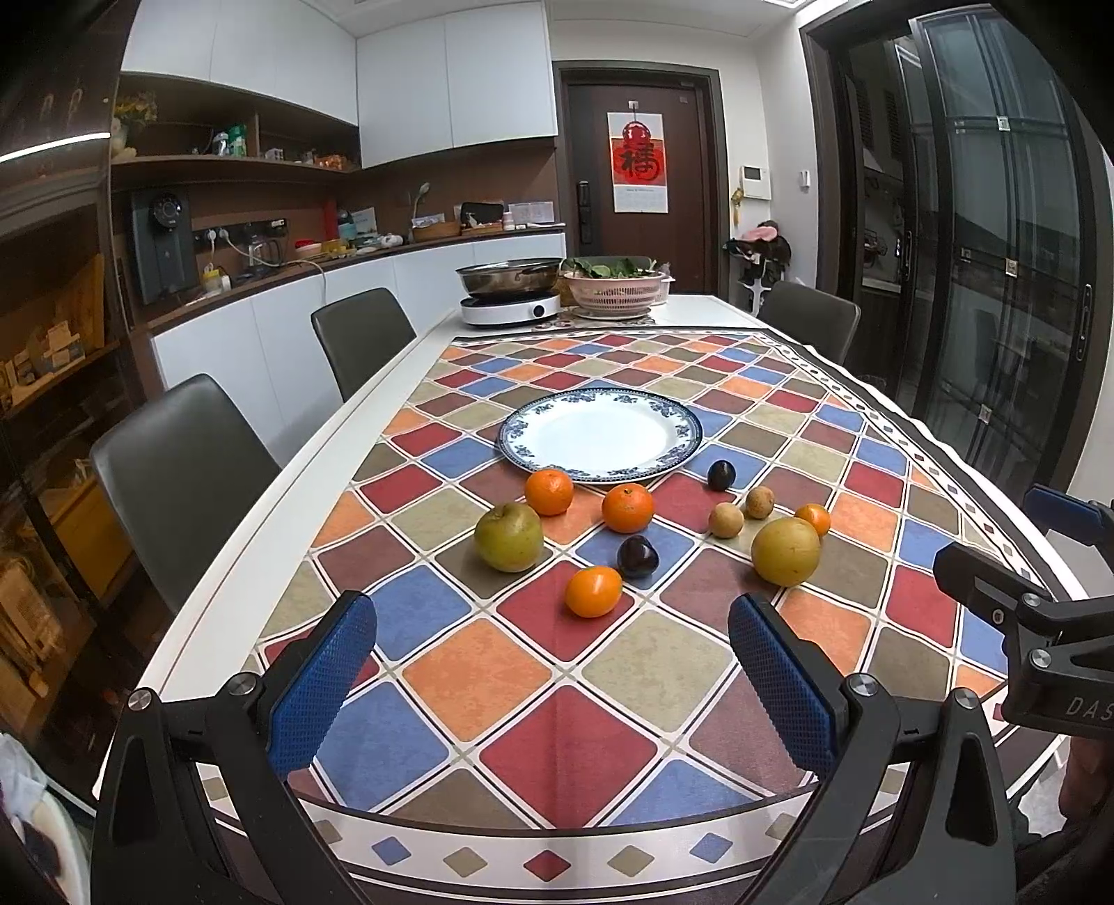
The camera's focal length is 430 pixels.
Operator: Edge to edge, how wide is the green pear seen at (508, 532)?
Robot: 4.6 centimetres
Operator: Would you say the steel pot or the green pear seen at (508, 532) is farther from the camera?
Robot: the steel pot
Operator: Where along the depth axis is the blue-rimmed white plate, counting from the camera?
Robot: 45.8 centimetres
